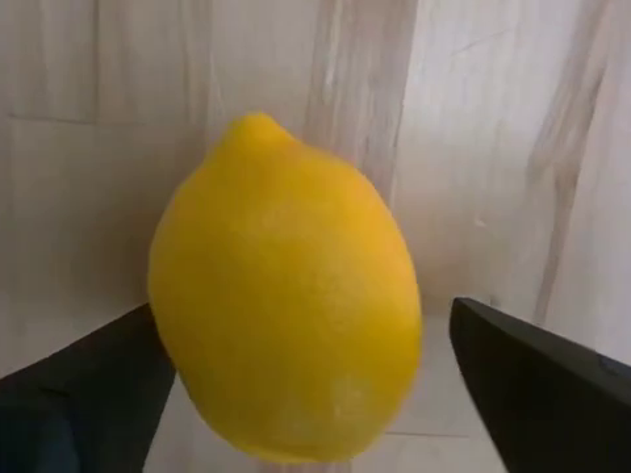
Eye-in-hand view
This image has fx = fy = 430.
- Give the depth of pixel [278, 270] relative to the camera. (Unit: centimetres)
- 6.4 cm
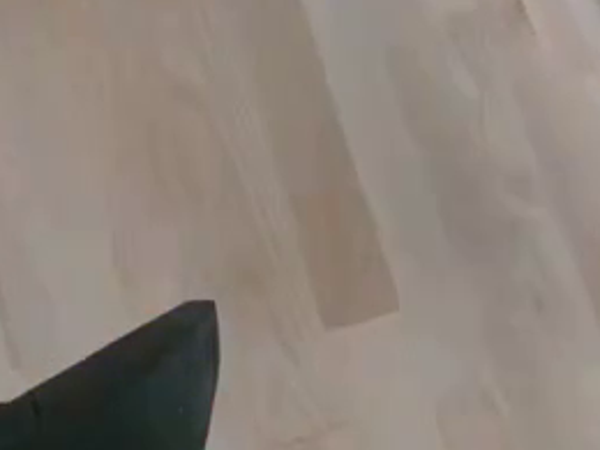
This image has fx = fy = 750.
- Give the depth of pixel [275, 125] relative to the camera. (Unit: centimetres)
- 40.2 cm
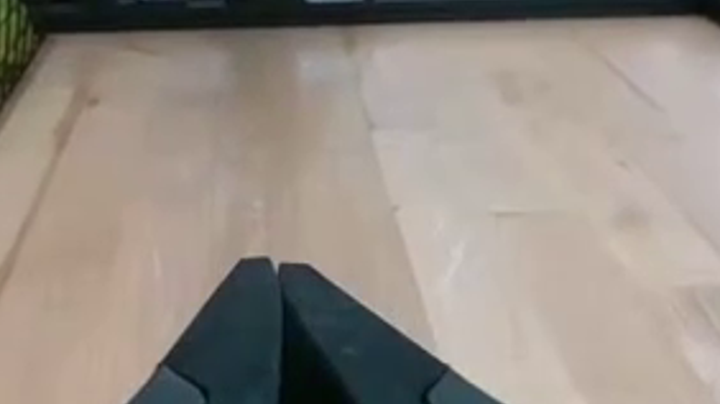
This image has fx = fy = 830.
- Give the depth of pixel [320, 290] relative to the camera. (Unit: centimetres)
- 9.8 cm
